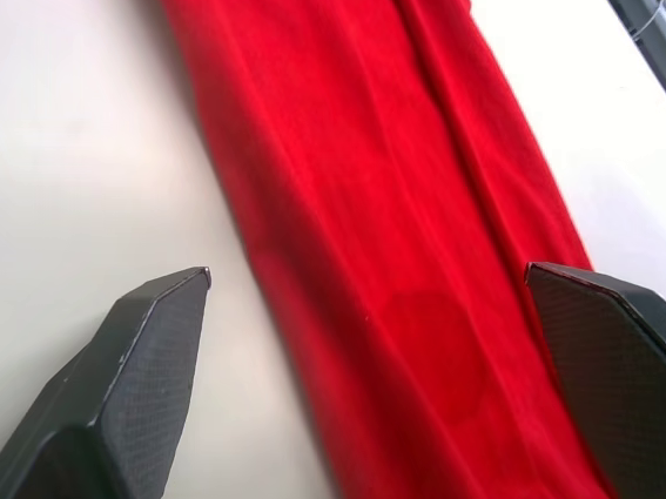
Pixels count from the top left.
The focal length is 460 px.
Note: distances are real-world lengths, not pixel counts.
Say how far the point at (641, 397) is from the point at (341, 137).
10.2 cm.
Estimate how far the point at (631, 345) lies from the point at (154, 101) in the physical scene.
11.8 cm.
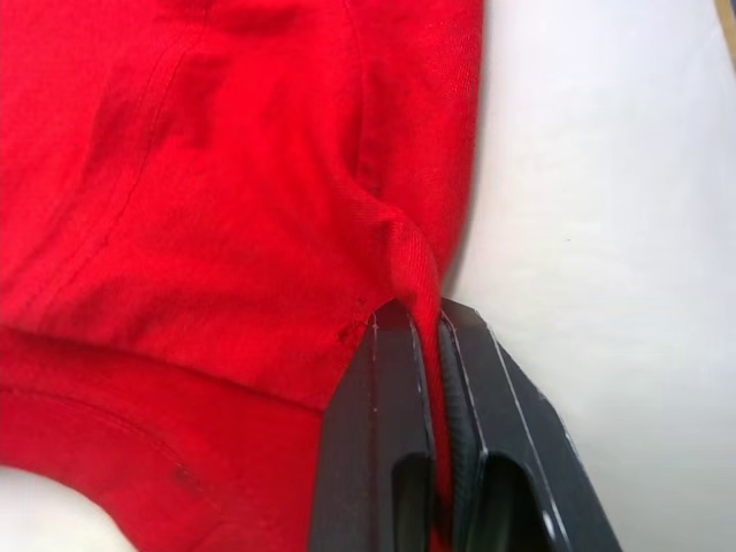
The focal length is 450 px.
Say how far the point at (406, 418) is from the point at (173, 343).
6.1 cm.
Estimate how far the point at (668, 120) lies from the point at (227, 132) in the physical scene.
10.5 cm.
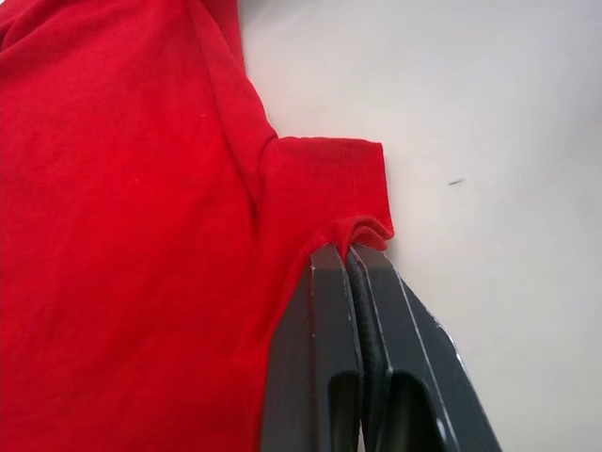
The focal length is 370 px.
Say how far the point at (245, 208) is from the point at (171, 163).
4.5 cm.
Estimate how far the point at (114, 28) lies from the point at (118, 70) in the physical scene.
3.5 cm.
